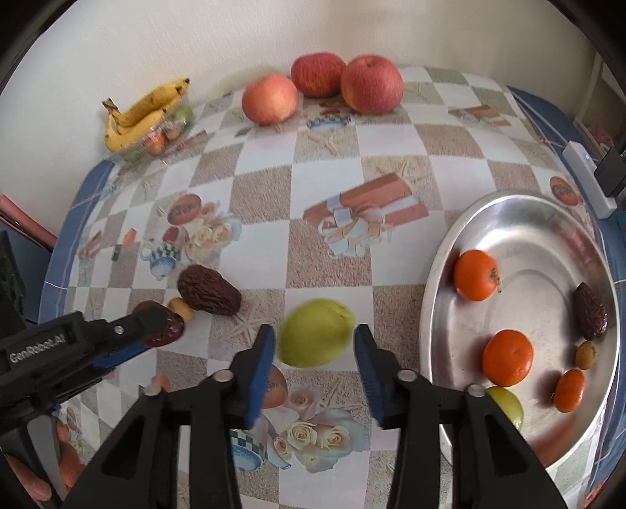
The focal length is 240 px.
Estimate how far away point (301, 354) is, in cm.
12.9
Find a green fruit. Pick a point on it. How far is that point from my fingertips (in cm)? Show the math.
Where the fingertips would meet: pixel (314, 335), depth ~ 12.9 cm
Green fruit: pixel (316, 332), depth ~ 12.8 cm
Ahead = object depth - fingertip depth = 12.8 - 12.9 = -0.1 cm
Right of the fingertips ~ 0.1 cm
Down from the fingertips ~ -0.2 cm
Total distance = sqrt(ahead**2 + right**2 + down**2) = sqrt((-0.1)**2 + 0.1**2 + (-0.2)**2) = 0.2 cm
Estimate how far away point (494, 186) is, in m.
0.170
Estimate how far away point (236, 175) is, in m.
0.238
